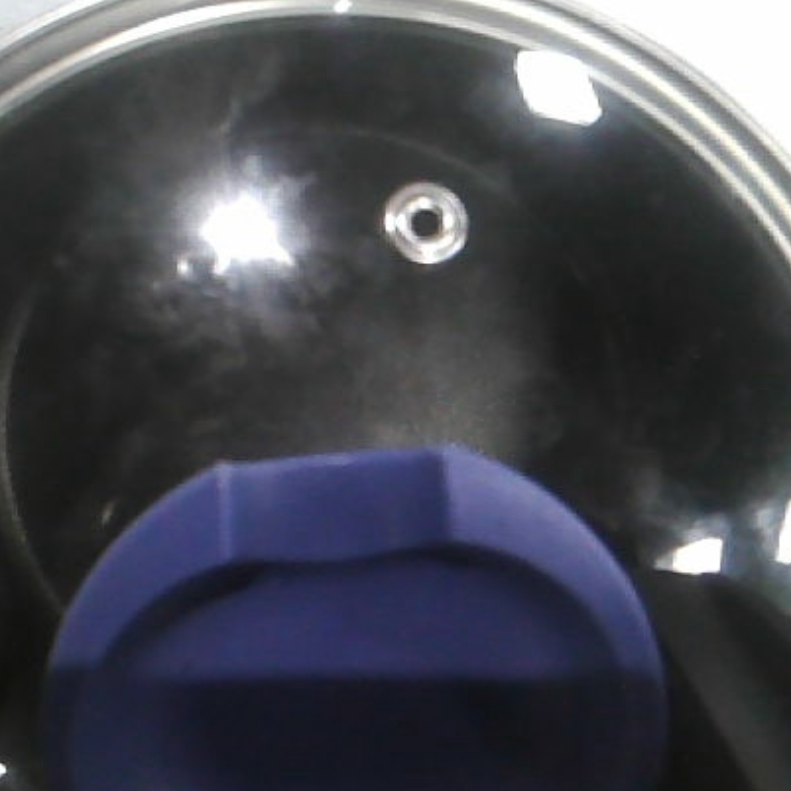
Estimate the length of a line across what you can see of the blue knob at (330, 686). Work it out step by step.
Actual span: about 5.3 cm
Opposite edges: (46, 686), (664, 686)
Span in the image = 664 - 46 = 618 px
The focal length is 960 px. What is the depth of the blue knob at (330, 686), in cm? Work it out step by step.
Distance from the camera = focal length * actual span / span in the image = 960 * 5.3 / 618 = 8.2 cm
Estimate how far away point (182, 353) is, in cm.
22.6
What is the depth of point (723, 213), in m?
0.140
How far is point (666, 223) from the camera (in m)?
0.151
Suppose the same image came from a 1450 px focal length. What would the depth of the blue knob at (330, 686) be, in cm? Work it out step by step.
Distance from the camera = focal length * actual span / span in the image = 1450 * 5.3 / 618 = 12.4 cm
